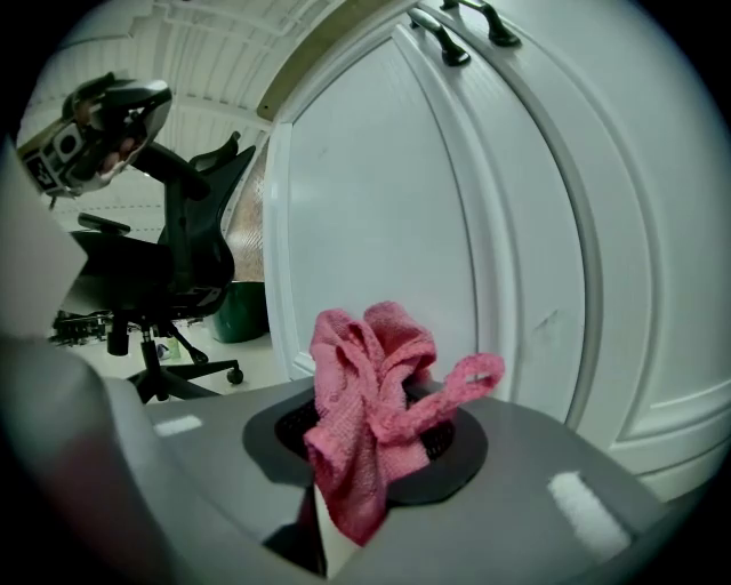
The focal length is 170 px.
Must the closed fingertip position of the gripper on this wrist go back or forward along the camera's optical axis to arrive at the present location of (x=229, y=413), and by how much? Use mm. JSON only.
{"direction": "back", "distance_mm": 62}

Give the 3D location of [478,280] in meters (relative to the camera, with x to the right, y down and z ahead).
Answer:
(0.052, -0.004, 0.073)

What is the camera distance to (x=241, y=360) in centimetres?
85.7

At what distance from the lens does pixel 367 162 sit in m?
0.110

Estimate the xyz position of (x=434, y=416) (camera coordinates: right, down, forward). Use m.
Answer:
(0.028, 0.054, 0.060)

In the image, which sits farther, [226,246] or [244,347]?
[244,347]

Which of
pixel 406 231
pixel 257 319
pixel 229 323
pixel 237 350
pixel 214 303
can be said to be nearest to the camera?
pixel 406 231

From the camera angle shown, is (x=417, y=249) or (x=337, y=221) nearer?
(x=417, y=249)

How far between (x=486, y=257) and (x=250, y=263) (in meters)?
2.629

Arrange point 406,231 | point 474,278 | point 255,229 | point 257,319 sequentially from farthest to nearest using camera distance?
point 255,229
point 257,319
point 406,231
point 474,278

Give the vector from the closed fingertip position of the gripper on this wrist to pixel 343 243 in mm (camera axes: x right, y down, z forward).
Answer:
(-12, -89, 28)

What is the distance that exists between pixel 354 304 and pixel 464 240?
87mm

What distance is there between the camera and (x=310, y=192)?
0.163m

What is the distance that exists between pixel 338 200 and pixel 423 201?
7.7 cm

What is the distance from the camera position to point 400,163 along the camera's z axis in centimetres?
9.3

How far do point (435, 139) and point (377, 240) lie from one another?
7.0 centimetres

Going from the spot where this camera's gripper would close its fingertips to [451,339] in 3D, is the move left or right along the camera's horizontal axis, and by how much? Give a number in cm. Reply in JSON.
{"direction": "right", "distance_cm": 5.2}

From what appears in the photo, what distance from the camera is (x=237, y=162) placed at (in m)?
0.537

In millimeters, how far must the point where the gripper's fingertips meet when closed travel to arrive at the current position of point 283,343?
167

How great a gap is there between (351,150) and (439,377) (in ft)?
0.585

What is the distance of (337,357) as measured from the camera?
8.7cm

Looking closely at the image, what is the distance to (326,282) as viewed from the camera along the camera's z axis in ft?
0.507

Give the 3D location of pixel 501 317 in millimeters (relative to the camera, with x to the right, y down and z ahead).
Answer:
(60, 13, 65)

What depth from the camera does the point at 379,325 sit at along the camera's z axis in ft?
0.317

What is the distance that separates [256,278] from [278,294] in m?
2.137

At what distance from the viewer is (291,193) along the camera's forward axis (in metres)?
0.192

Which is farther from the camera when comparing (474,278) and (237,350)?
(237,350)
